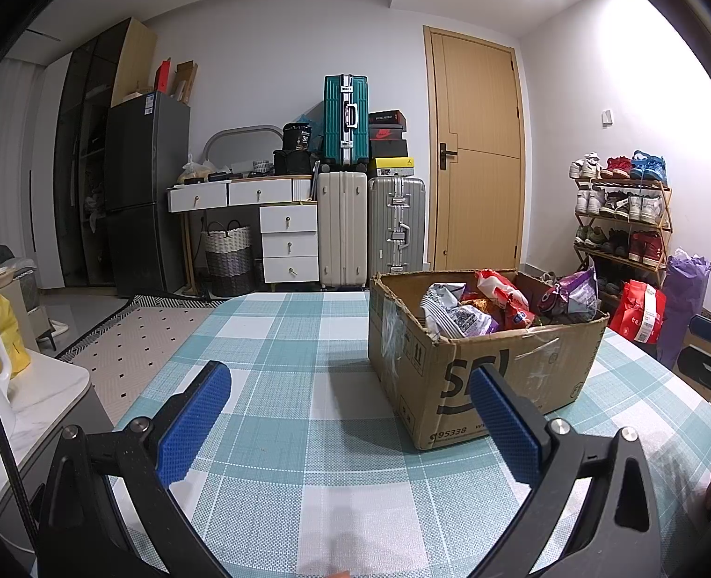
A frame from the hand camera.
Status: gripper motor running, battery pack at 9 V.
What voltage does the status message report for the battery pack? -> 9 V
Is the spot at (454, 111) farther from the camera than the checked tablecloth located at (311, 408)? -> yes
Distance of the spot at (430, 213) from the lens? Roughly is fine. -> approximately 2.6 meters
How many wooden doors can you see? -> One door.
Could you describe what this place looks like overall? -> It's a lived-in room with pale walls, seen across a table covered in a teal and white checked cloth, with an open cardboard box of shiny packets on it. Behind it are a white dressing table, stacked suitcases, a wooden door and a rack of shoes. A dark fridge stands toward the left, and two black gripper fingers with blue pads reach in from the bottom.
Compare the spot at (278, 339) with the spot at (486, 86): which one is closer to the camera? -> the spot at (278, 339)
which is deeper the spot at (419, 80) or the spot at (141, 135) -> the spot at (419, 80)
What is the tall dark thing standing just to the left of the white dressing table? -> It's a dark refrigerator.
